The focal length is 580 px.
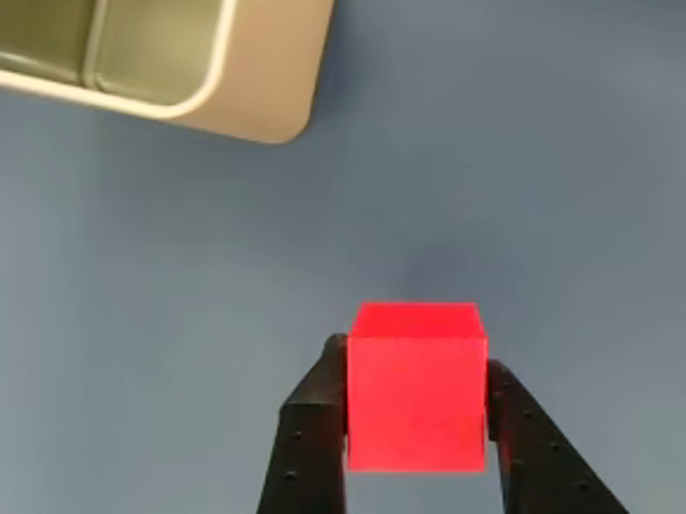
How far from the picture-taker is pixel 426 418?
13.8 cm

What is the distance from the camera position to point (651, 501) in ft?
0.626

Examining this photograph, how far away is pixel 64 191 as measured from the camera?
0.674 ft

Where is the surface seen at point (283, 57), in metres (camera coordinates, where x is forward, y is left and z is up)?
(0.143, 0.014, 0.049)

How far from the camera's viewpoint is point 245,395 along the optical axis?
205mm

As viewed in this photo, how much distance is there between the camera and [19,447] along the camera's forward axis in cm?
21.9

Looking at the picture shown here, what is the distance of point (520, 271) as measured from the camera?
186 mm

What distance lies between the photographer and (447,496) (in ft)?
0.656

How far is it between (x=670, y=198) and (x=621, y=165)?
2.0cm

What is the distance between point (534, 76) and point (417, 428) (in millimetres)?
115

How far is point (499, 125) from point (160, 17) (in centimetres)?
11.1

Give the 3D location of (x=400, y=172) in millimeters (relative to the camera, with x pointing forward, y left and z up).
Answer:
(188, -19, 28)

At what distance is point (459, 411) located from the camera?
13.6 centimetres

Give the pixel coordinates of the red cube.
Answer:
[417, 390]

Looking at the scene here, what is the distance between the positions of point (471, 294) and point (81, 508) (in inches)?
5.97
